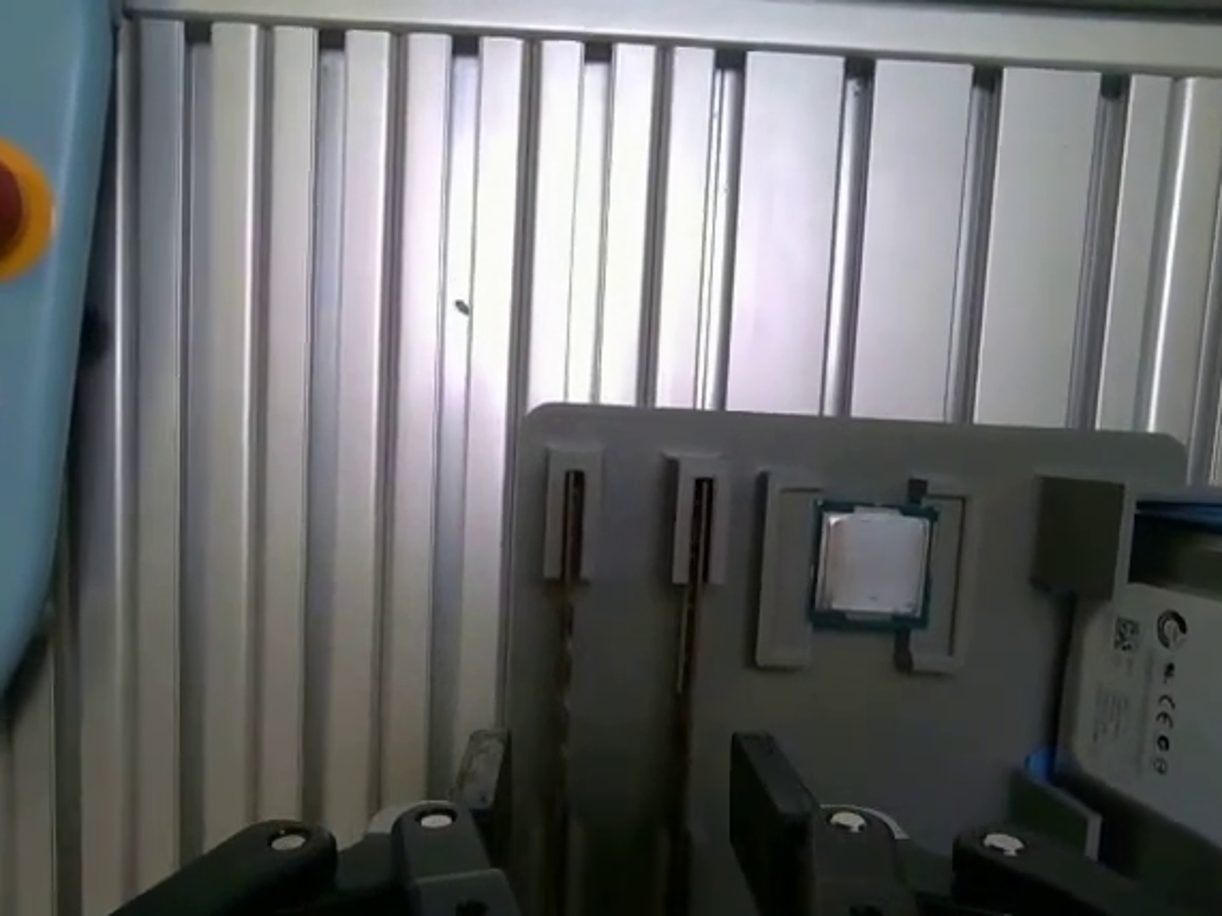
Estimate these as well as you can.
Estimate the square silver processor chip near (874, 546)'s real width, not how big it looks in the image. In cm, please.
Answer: 3.3 centimeters
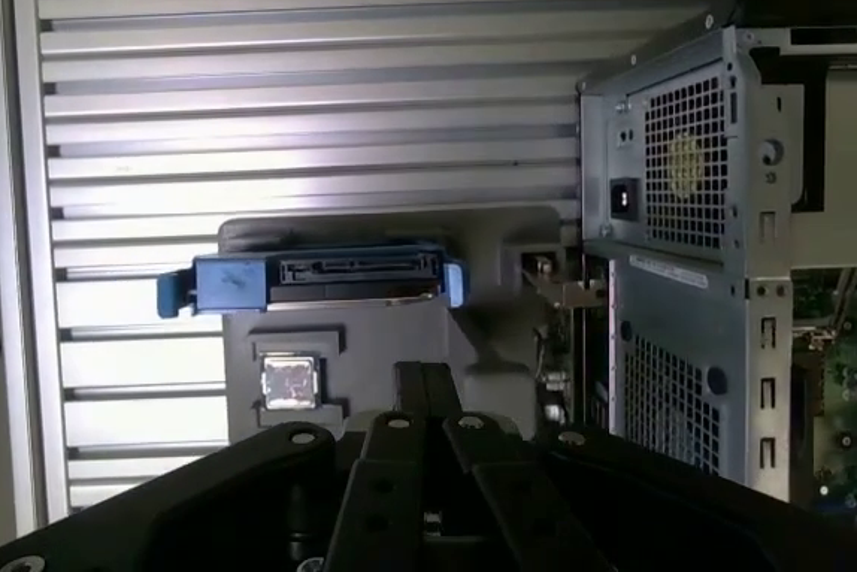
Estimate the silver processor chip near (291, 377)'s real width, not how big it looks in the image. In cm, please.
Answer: 3.5 centimeters
